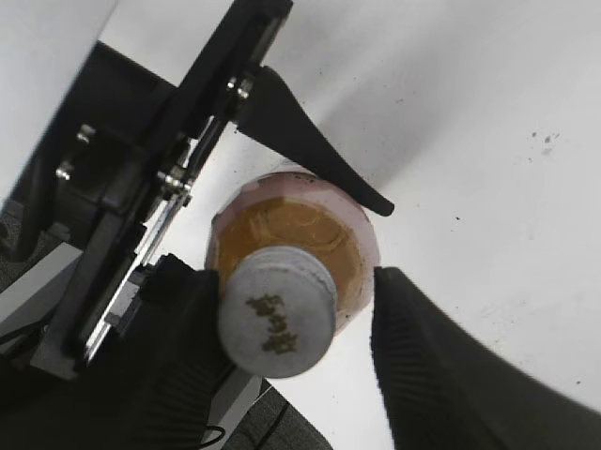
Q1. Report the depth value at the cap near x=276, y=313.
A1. Somewhere near 10.8 cm.

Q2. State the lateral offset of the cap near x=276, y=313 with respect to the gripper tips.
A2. Probably 0.5 cm to the left.

